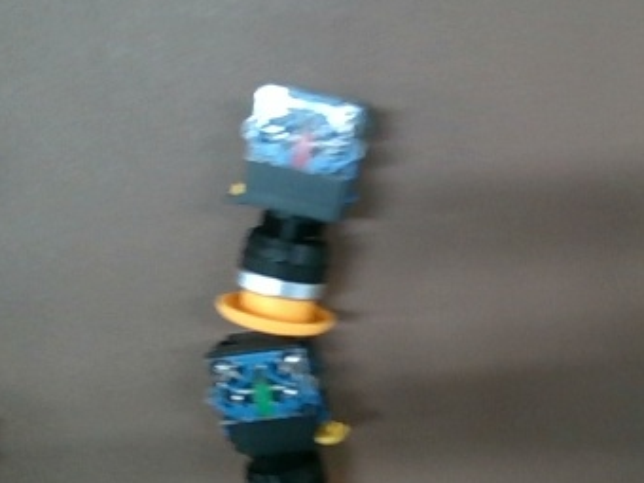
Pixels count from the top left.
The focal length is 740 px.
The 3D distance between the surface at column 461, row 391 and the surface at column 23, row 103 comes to 0.188 m.
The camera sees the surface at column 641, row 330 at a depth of 0.259 m.
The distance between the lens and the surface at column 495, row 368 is 0.270 m.
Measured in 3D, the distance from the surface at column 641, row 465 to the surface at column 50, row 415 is 0.229 m.
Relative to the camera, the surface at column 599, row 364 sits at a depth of 0.264 m.
